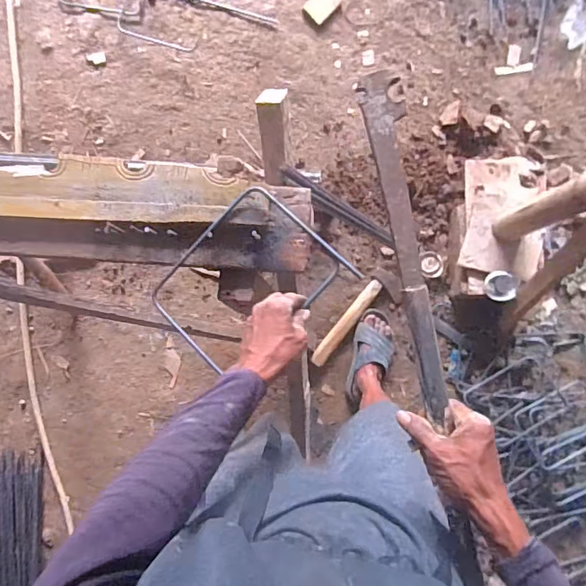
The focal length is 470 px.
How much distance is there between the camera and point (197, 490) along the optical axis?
1.395ft

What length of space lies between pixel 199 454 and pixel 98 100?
1398mm

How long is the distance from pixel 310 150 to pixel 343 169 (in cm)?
11.4

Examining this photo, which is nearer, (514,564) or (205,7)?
(514,564)

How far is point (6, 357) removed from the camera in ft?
5.156

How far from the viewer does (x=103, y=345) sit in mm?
1516

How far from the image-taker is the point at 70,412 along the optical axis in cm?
156.1

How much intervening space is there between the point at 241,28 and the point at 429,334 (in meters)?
1.302

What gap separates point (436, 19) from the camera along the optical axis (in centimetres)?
152.5

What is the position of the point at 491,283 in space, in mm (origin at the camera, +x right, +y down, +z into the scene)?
(533, -19, 1347)

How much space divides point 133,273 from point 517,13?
1.394 m

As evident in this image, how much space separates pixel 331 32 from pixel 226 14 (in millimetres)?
319

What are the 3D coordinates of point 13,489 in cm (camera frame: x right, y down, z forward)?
(-101.4, 71.3, 157.0)

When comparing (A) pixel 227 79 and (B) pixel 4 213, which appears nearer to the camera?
(B) pixel 4 213

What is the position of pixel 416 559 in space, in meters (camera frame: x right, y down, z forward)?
(0.116, 0.257, 0.448)

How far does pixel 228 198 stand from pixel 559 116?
129.4 cm

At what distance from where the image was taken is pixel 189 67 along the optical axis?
1.465 m

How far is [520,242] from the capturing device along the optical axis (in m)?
1.344

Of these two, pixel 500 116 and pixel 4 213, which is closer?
pixel 4 213

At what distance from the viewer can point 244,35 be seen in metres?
1.465

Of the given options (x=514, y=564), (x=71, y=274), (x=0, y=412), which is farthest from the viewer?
(x=0, y=412)

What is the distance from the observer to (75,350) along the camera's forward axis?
1.518 metres

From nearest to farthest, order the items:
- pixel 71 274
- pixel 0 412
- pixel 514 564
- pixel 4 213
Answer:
1. pixel 514 564
2. pixel 4 213
3. pixel 71 274
4. pixel 0 412
